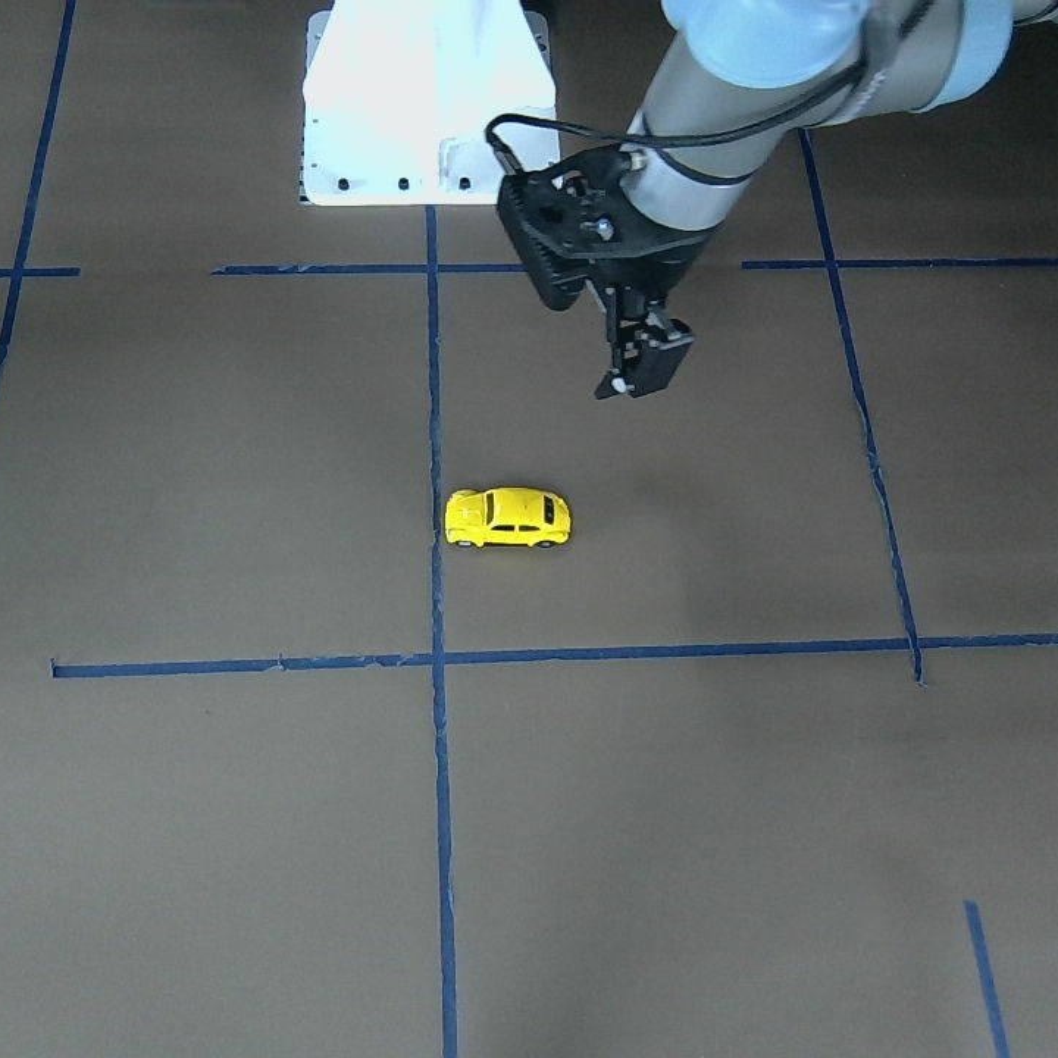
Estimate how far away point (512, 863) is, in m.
0.773
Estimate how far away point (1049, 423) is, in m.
0.956
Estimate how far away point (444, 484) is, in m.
0.898
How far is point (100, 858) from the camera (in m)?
0.758
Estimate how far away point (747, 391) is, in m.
0.960
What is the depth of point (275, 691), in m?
0.816
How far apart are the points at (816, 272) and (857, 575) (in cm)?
32.7
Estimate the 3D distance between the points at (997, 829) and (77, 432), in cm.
84.0
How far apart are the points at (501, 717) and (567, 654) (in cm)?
7.7
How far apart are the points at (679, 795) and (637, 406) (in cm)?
35.6
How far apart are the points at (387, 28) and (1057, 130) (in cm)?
74.0
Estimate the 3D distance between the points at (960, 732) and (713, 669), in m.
0.205
